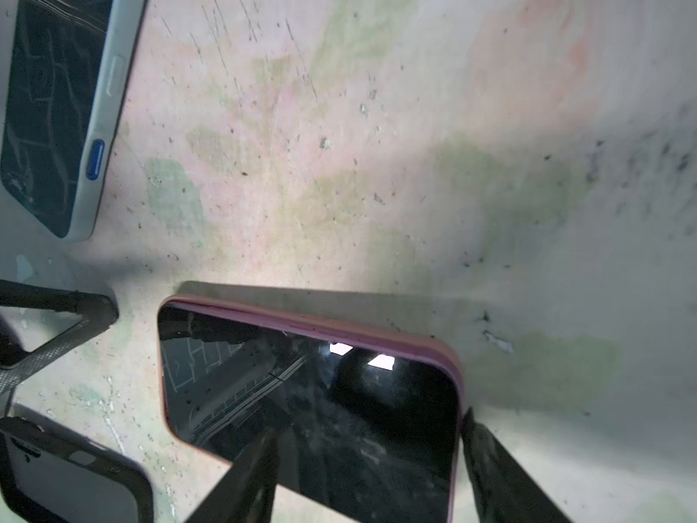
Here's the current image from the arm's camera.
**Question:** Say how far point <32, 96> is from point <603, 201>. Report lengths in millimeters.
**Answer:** 271 millimeters

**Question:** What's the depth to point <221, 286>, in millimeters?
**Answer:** 151 millimeters

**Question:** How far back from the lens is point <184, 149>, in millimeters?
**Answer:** 152 millimeters

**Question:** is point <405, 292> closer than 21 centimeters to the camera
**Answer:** Yes

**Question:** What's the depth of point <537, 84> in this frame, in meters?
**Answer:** 0.094 meters

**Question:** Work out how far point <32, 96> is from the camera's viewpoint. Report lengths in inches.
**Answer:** 6.8 inches

